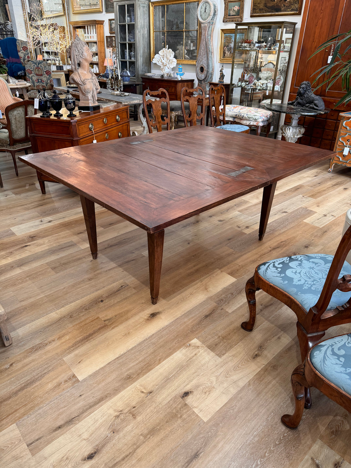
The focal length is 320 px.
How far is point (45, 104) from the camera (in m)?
2.961
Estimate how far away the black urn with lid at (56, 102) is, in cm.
299.0
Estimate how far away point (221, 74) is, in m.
5.395
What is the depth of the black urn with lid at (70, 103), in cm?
296.3
